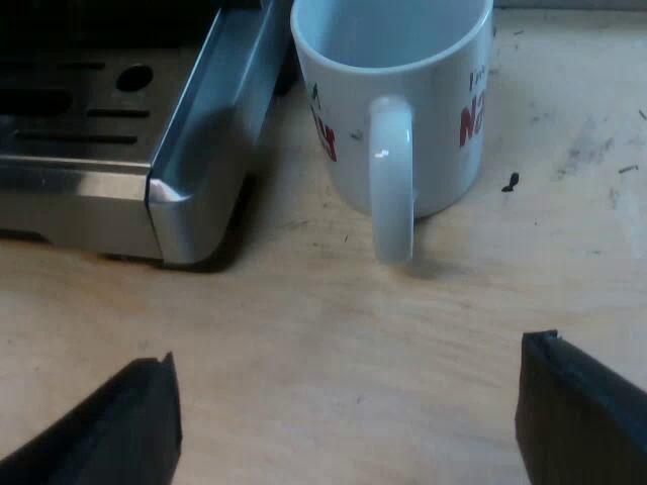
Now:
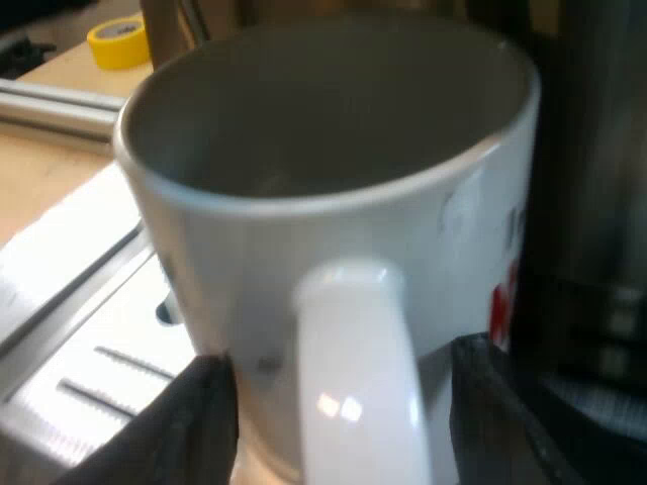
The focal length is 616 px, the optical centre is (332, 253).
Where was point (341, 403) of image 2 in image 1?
moved
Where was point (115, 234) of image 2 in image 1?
out of view
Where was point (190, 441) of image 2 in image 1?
on the gripper
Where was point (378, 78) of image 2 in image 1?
out of view
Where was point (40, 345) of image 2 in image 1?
out of view
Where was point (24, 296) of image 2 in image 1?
out of view
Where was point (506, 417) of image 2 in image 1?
on the gripper
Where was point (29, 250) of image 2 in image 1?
out of view
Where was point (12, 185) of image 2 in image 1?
out of view
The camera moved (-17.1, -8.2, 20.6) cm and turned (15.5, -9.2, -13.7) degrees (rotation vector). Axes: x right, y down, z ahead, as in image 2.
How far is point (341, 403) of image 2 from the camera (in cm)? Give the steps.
Match in image 1: it moved, so can't triangulate
Depth ~ 8.9 cm
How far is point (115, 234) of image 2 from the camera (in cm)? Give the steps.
Match in image 1: out of view, so can't triangulate
Depth ~ 27.3 cm
